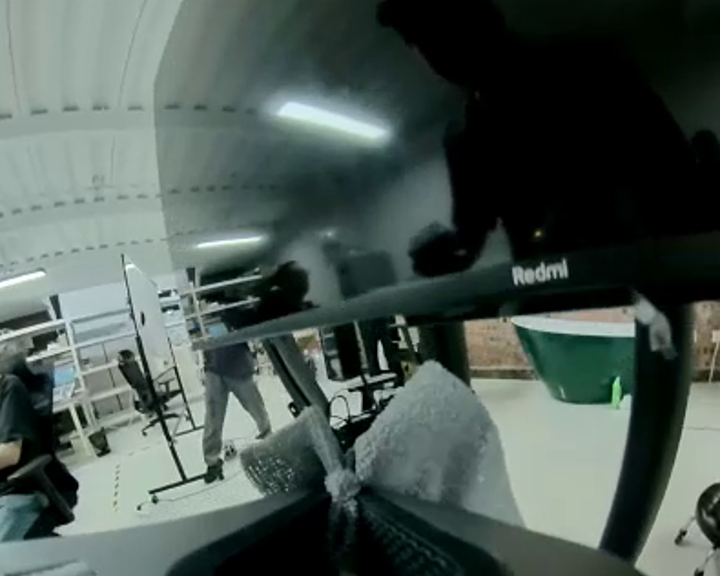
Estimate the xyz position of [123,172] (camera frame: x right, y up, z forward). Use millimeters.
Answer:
(-2345, 1307, 2271)

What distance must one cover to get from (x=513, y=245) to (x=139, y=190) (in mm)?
3769

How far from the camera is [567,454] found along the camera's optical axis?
119.9 centimetres

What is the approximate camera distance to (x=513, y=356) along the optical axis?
2647 millimetres

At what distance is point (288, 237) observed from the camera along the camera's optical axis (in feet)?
0.660

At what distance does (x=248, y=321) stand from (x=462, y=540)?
266 mm

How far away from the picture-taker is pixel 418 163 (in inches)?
4.84

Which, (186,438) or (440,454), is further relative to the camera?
(186,438)

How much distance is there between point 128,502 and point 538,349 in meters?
3.385

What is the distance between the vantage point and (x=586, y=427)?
1.419m

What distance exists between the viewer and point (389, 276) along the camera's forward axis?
0.455 ft

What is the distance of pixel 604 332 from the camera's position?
1.674 m

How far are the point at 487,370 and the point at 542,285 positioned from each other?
10.403 feet

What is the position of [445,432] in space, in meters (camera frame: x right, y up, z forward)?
(0.036, -0.058, 0.100)

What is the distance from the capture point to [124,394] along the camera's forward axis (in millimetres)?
3108

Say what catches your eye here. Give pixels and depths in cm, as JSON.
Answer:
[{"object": "grey cloth", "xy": [429, 432], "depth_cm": 9.9}]

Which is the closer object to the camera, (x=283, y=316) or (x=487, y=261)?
(x=487, y=261)

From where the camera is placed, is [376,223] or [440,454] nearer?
[440,454]
